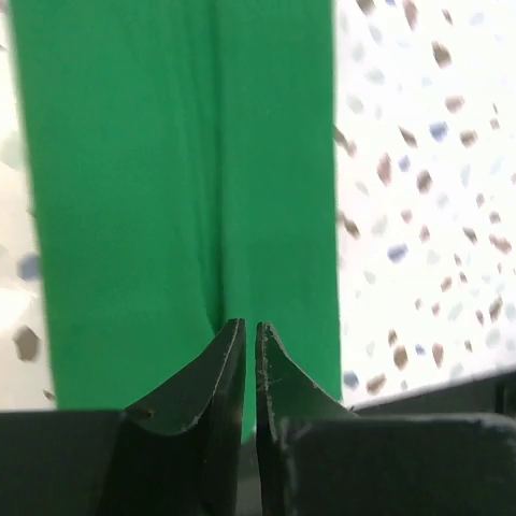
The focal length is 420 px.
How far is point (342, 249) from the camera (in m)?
0.313
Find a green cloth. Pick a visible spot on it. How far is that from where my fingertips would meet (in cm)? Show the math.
Where the fingertips would meet: pixel (250, 330), depth ≈ 14.8 cm
Green cloth: pixel (178, 115), depth ≈ 25.2 cm
Forward = object depth − fingertip depth = 25.2 − 14.8 = 10.4 cm
Right of the fingertips ≈ -4.9 cm
Down from the fingertips ≈ -11.3 cm
Straight-line distance = √(forward² + right² + down²) = √(10.4² + (-4.9)² + (-11.3)²) = 16.1 cm
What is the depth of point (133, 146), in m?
0.246
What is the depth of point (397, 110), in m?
0.314
